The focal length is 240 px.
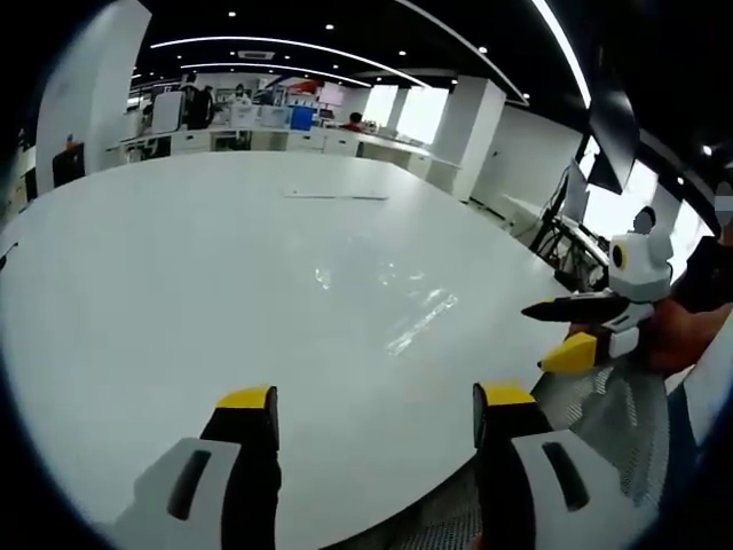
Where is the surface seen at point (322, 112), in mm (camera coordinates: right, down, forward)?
(-936, -3045, 3792)

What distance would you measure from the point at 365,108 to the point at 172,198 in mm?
7288

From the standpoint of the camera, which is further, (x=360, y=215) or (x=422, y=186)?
(x=422, y=186)

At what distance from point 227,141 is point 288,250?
4190 millimetres

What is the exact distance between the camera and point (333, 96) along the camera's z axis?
3.852 metres

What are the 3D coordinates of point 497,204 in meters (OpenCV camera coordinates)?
(2.479, -1.356, 4.169)

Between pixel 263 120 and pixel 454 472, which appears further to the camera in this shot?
pixel 263 120

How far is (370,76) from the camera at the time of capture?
5162 mm

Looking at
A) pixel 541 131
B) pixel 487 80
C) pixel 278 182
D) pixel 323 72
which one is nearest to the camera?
pixel 278 182

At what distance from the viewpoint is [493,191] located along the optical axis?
13.741 feet

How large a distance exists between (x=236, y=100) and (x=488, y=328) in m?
5.495

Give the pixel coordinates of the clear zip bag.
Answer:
(384, 300)

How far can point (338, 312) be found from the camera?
28.2 cm

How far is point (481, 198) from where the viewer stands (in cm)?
441.8

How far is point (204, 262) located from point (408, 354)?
29.6cm

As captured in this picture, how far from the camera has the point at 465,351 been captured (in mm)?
279

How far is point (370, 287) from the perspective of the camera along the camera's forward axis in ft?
1.100

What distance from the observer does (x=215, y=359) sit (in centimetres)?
18.5

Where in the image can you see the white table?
(138,298)
